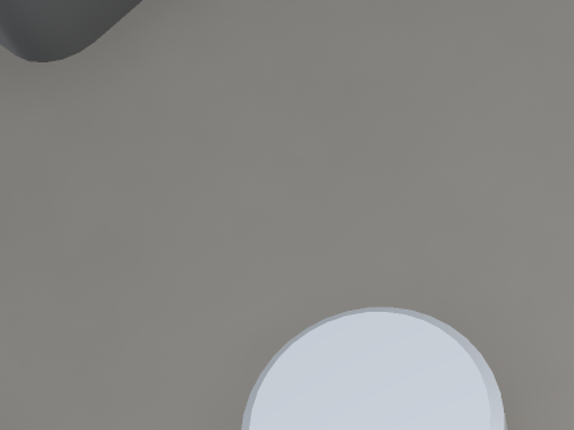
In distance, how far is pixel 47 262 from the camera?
44.3 cm

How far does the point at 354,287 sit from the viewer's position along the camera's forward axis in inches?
15.72

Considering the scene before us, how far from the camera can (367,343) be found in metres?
0.345

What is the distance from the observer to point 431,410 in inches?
12.85

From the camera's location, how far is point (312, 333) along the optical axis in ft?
1.156

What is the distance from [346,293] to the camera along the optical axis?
0.399 m
